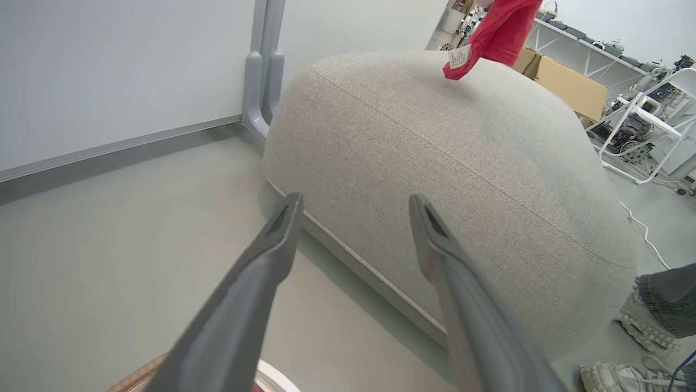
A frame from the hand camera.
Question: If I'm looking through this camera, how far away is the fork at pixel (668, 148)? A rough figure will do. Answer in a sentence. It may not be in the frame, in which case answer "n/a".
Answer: n/a

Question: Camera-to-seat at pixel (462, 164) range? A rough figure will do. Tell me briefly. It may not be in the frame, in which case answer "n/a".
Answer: Maybe 324 mm.

